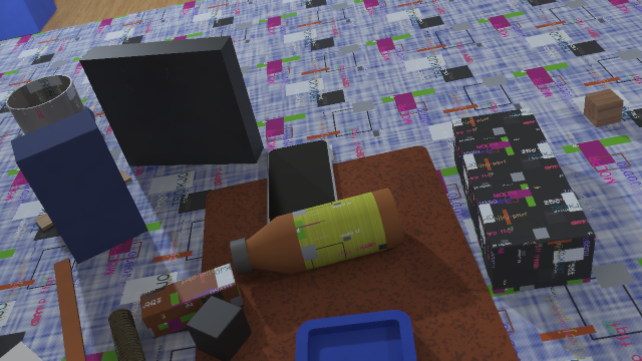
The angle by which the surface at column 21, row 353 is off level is 0 degrees.
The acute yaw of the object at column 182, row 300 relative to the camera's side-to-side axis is 17 degrees.
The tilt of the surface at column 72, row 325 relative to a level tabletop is 0 degrees.
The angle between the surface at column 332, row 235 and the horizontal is 52 degrees.
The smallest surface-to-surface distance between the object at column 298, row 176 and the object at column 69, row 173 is 126 mm.
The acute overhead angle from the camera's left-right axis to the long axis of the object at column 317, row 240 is 10 degrees.
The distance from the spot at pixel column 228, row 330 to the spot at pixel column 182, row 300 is 56 mm.
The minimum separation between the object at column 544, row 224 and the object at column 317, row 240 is 63 mm.
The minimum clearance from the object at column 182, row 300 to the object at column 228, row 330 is 6 mm.
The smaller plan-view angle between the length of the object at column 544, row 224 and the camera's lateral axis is 90 degrees.
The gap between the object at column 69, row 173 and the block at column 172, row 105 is 76 mm.
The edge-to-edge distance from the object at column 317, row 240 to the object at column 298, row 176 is 10 mm.
